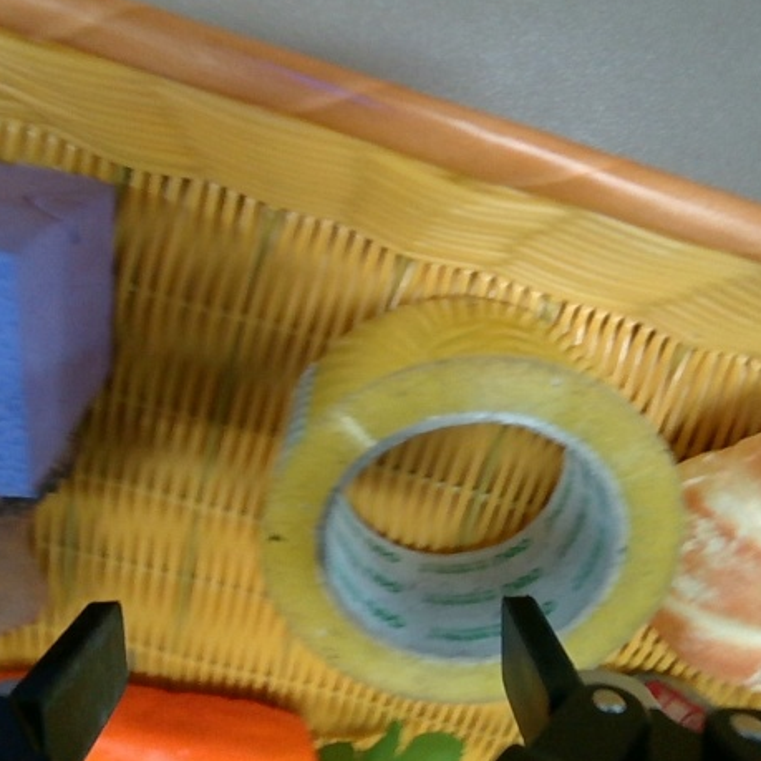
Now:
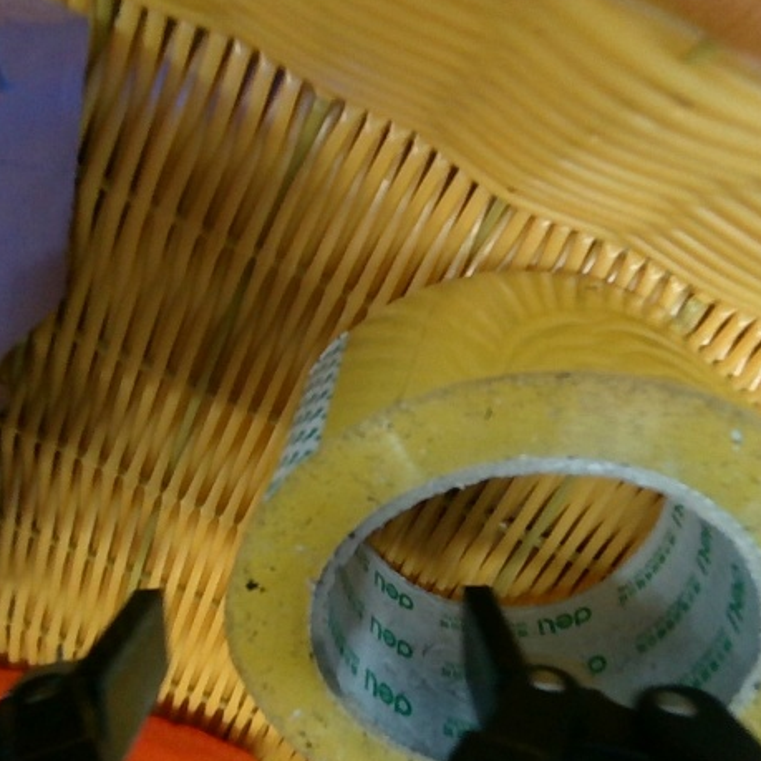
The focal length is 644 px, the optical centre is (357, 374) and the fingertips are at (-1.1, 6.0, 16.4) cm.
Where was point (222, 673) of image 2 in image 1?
[263, 651]
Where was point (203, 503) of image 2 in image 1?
[229, 509]
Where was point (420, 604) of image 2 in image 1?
[403, 558]
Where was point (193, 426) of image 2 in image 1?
[214, 451]
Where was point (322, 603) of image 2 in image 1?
[322, 543]
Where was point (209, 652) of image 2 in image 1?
[250, 636]
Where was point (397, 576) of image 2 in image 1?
[384, 540]
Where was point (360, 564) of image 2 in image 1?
[353, 530]
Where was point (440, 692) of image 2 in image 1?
[424, 612]
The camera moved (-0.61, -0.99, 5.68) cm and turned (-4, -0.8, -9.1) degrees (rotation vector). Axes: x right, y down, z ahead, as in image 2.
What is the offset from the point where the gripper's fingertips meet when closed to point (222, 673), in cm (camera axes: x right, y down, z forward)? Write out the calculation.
Match in image 1: (263, 651)
Lens distortion: small
Corrected for the turn = (263, 651) rotated by (4, 0.8, 9.1) degrees = (237, 582)
Parallax in y = 582 − 673 = -91 px
Pixels from centre = 582 − 374 = 208 px
Depth = (focal length × move down − pixels from centre × move ahead) / parallax = (644 × (-0.99) − 208 × 5.68) / (-91) = (-637.56 − 1181.44) / (-91) = -1819 / (-91) = 20.0 cm
Right of the camera = (x − centre x) × depth / focal length = (222 − 357) × 20.0 / 644 = -4.2 cm
Down from the camera = (y − centre y) × depth / focal length = (673 − 374) × 20.0 / 644 = 9.3 cm
Offset = (right, down, depth) − fingertips = (-4.2, 9.3, 20.0) − (-1.1, 6.0, 16.4) = (-3.1, 3.3, 3.6) cm
Between the fingers? no
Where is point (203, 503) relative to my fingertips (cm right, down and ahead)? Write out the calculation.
Match in image 1: (229, 509)
Lens distortion: small
Corrected for the turn = (229, 509) rotated by (4, 0.8, 9.1) degrees = (224, 442)
Parallax in y = 442 − 503 = -61 px
Pixels from centre = 442 − 374 = 68 px
Depth = (focal length × move down − pixels from centre × move ahead) / parallax = (644 × (-0.99) − 68 × 5.68) / (-61) = (-637.56 − 386.24) / (-61) = -1023.8 / (-61) = 16.8 cm
Right of the camera = (x − centre x) × depth / focal length = (203 − 357) × 16.8 / 644 = -4.0 cm
Down from the camera = (y − centre y) × depth / focal length = (503 − 374) × 16.8 / 644 = 3.4 cm
Offset = (right, down, depth) − fingertips = (-4.0, 3.4, 16.8) − (-1.1, 6.0, 16.4) = (-2.9, -2.6, 0.4) cm
Between the fingers? no
